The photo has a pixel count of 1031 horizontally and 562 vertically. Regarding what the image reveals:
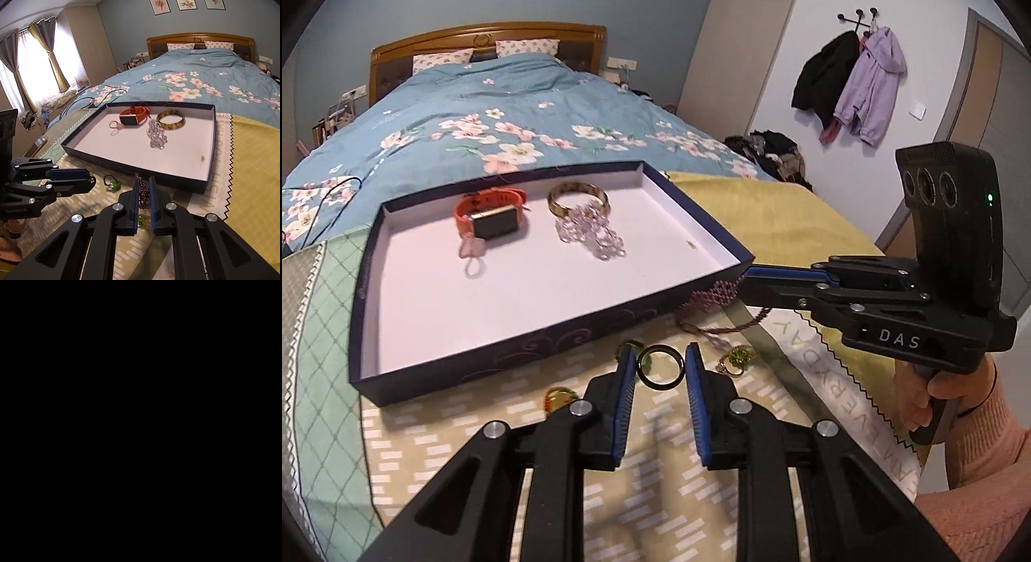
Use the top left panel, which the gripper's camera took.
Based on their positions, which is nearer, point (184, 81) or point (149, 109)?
point (149, 109)

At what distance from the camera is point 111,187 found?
0.187m

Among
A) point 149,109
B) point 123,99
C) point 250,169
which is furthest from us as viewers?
point 123,99

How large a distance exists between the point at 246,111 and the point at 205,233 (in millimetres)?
507

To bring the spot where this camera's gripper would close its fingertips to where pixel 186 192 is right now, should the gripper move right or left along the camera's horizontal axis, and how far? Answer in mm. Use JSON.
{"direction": "right", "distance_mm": 57}

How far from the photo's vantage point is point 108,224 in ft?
0.200

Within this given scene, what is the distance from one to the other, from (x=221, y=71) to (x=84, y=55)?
7.598 feet

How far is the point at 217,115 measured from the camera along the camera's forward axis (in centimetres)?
25.0

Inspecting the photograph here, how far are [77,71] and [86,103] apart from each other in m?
1.976

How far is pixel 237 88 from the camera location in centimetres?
58.4

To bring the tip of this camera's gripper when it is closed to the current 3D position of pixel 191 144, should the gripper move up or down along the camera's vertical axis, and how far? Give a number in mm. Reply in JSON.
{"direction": "up", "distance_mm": 39}

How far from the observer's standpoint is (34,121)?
1.586m

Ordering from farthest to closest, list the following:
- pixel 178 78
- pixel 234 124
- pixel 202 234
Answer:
pixel 178 78
pixel 234 124
pixel 202 234

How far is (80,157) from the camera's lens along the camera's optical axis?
24.6 cm

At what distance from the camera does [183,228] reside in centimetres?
5.7

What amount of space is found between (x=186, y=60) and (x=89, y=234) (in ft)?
4.715

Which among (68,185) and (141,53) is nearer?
(68,185)

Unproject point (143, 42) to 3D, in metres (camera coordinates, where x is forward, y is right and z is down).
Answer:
(2.017, 0.054, -1.862)

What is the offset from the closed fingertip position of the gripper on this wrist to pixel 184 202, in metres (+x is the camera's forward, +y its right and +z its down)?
(0.017, 0.051, 0.031)

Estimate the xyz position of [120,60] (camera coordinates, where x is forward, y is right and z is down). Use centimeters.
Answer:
(255.2, -44.4, -177.8)

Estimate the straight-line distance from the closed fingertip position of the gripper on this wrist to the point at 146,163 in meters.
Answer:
0.082

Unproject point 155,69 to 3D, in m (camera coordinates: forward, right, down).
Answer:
(0.922, 0.119, -0.547)

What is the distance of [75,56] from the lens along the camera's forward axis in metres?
1.938

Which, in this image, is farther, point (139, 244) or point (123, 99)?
point (123, 99)

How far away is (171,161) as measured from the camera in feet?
0.653

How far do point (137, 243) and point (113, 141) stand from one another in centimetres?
20.3

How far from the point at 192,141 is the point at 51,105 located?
7.545ft
